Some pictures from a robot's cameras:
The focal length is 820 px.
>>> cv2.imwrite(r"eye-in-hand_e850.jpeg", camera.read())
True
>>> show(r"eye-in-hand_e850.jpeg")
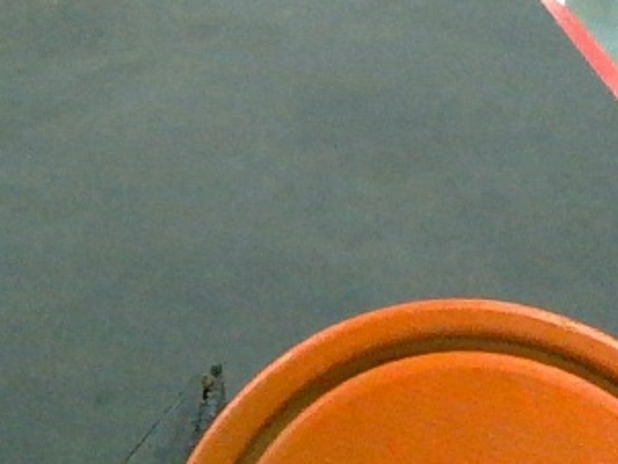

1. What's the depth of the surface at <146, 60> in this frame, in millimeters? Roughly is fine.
The z-distance from the camera to the surface at <146, 60> is 881 mm.
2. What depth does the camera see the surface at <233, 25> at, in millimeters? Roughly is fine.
The distance from the camera to the surface at <233, 25> is 1001 mm.
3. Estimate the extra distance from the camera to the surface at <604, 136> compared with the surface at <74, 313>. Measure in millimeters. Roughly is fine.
The depth gap between the surface at <74, 313> and the farther surface at <604, 136> is 268 mm.
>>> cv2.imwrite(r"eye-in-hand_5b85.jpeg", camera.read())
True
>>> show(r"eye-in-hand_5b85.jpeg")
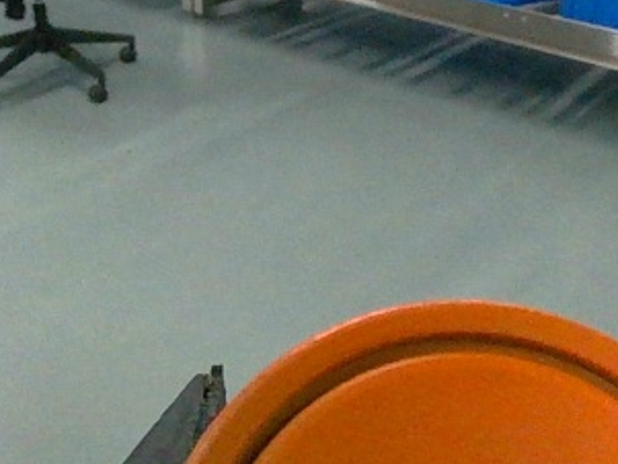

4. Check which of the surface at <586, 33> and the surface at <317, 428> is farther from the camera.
Checking the surface at <586, 33> against the surface at <317, 428>, the farther from the camera turns out to be the surface at <586, 33>.
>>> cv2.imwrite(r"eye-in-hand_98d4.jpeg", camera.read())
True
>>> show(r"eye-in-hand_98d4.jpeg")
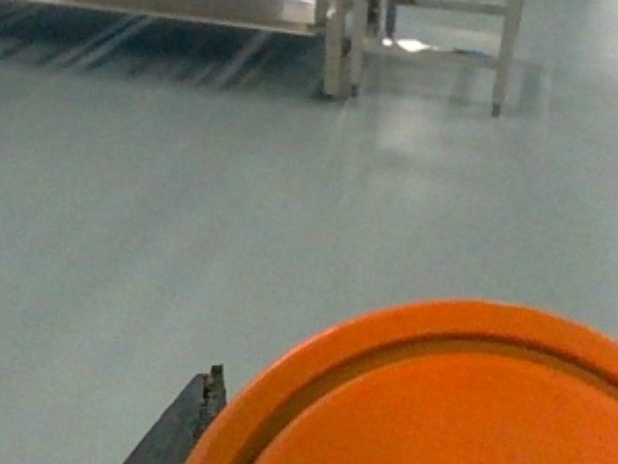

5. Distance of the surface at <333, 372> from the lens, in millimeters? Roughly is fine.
Relative to the camera, the surface at <333, 372> sits at a depth of 69 mm.
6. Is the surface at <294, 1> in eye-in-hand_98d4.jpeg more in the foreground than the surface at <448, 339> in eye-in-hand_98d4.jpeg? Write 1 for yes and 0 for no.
0
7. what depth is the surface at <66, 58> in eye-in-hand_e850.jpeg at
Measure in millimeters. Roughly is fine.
Seen from the camera, the surface at <66, 58> in eye-in-hand_e850.jpeg lies at a depth of 878 mm.
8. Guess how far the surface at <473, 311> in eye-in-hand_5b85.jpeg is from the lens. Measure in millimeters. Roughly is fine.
Looking through the camera, the surface at <473, 311> in eye-in-hand_5b85.jpeg is about 69 mm away.
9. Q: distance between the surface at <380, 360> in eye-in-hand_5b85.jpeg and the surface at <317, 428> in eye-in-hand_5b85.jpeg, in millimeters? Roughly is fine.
The straight-line distance between the surface at <380, 360> in eye-in-hand_5b85.jpeg and the surface at <317, 428> in eye-in-hand_5b85.jpeg is 8 mm.
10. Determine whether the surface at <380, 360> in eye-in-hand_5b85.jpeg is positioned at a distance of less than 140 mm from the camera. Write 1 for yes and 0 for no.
1
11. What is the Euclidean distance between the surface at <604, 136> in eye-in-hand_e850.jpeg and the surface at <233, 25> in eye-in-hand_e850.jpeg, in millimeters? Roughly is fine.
The vector from the surface at <604, 136> in eye-in-hand_e850.jpeg to the surface at <233, 25> in eye-in-hand_e850.jpeg has a length of 467 mm.
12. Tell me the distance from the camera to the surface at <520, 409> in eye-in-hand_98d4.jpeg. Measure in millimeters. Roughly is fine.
The depth of the surface at <520, 409> in eye-in-hand_98d4.jpeg is 68 mm.
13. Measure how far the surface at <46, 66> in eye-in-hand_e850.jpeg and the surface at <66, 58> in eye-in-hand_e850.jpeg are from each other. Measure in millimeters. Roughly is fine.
Going straight from the surface at <46, 66> in eye-in-hand_e850.jpeg to the surface at <66, 58> in eye-in-hand_e850.jpeg covers 29 mm.
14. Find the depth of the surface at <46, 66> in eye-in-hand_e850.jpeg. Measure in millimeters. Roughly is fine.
The surface at <46, 66> in eye-in-hand_e850.jpeg lies at roughly 857 mm from the camera.
